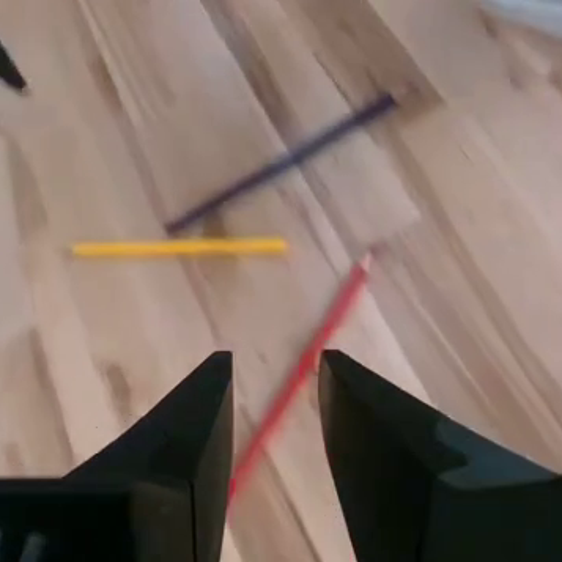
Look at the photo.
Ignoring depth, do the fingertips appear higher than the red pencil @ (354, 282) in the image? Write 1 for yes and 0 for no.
0
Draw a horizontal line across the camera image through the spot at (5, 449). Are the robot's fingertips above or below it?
Above
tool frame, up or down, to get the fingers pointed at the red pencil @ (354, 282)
Down
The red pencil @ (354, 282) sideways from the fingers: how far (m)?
Right: 0.057 meters
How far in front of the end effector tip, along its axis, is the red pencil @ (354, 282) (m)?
0.169 meters
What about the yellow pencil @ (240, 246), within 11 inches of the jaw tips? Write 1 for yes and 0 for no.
1
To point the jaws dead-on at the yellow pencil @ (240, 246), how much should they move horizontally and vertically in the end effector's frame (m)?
Left: 0.006 meters, then down: 0.033 meters
